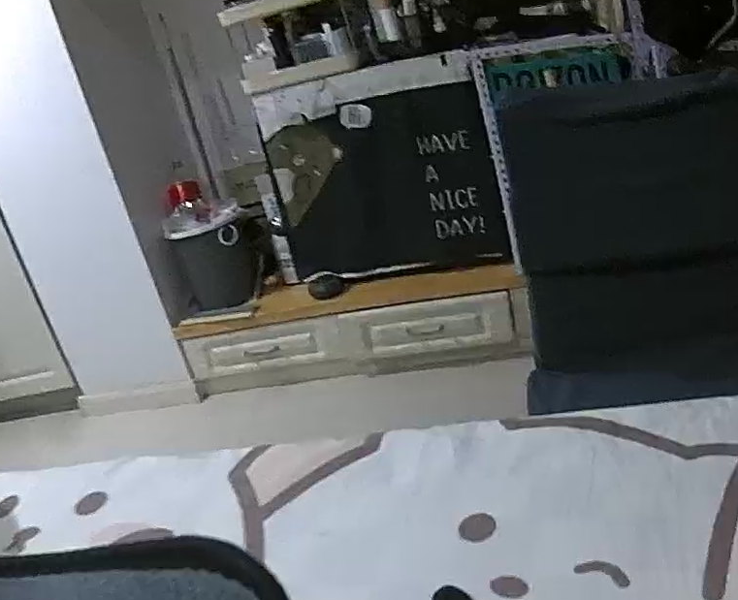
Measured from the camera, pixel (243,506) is 0.41 metres away.
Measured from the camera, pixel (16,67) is 1.83 metres away.
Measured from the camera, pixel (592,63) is 1.69 metres away.
